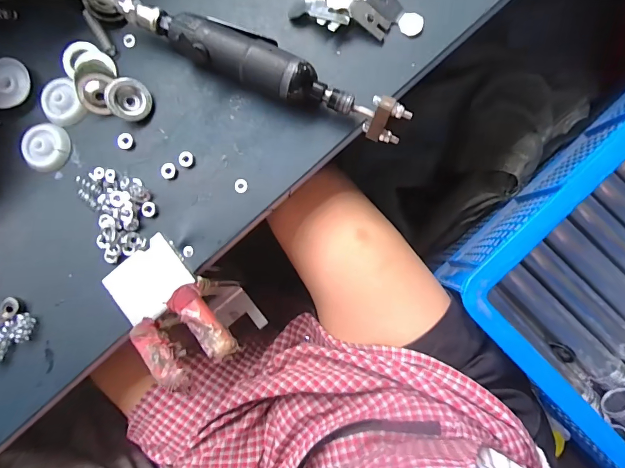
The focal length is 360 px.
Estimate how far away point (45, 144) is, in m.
0.356
